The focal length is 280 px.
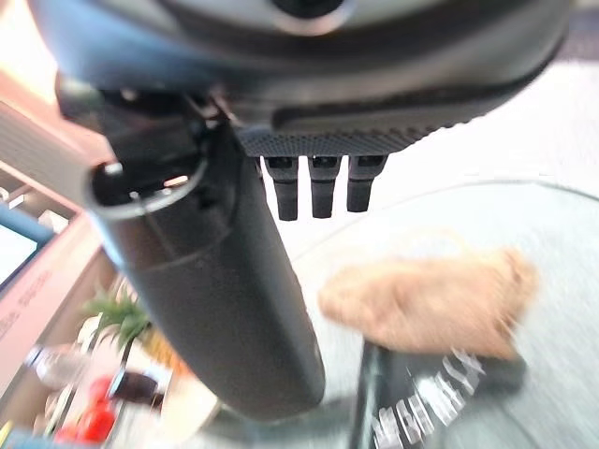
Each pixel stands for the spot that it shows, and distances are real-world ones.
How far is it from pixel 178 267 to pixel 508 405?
0.910ft

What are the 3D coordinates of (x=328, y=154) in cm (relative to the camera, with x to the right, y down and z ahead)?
(0.8, -2.2, 8.1)

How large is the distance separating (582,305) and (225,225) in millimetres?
290

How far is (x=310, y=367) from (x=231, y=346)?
3.4 centimetres

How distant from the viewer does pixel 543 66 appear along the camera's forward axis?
5.5 centimetres

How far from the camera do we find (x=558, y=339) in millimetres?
217

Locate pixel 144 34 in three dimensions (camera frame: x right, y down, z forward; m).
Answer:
(-0.025, -0.031, 0.045)

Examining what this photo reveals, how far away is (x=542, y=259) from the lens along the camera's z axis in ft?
0.843

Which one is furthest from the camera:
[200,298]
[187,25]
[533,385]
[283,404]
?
[533,385]

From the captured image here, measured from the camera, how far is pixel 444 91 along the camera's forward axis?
5.5 cm

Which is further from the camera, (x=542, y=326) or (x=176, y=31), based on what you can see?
(x=542, y=326)

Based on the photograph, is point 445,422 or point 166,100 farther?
point 445,422

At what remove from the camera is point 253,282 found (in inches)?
2.86

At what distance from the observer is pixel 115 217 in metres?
0.054

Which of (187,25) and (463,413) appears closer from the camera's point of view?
(187,25)

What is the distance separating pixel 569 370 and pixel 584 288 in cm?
6.7

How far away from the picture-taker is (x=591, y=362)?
196 mm

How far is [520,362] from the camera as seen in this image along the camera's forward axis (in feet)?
0.740

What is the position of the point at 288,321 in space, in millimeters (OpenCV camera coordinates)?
(-3, 27, 85)

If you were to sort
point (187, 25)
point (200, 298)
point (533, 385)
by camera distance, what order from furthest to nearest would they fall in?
point (533, 385) > point (200, 298) > point (187, 25)

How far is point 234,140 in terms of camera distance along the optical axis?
6.6 cm

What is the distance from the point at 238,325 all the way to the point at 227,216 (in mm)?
31

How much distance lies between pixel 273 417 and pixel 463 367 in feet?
0.744
